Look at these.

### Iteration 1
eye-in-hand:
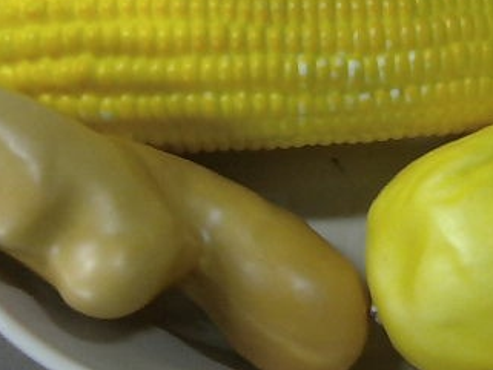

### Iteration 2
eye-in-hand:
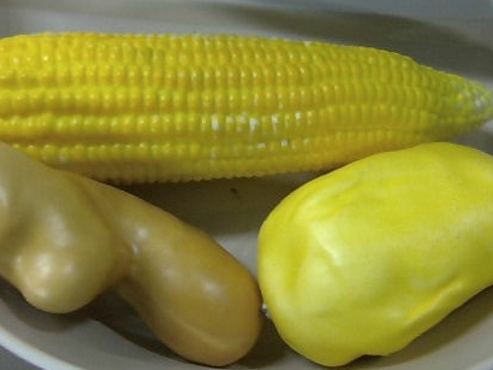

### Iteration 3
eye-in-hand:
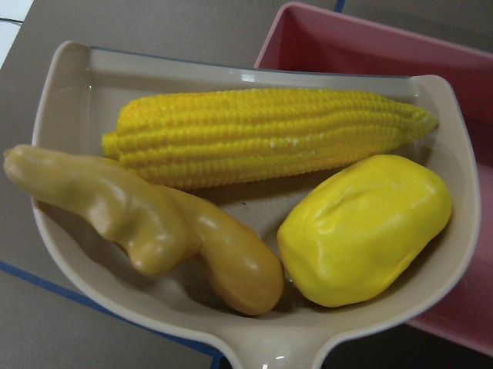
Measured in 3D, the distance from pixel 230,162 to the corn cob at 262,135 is 0.020 meters.
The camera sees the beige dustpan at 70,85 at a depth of 0.203 meters.
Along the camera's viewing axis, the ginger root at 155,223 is 0.144 meters out.
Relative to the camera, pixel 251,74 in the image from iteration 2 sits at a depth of 0.175 meters.
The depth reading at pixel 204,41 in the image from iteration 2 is 0.178 meters.
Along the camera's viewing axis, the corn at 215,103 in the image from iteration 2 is 0.172 meters out.
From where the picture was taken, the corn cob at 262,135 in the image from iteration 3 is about 0.173 meters away.
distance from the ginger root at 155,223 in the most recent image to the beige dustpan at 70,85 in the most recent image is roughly 0.113 meters
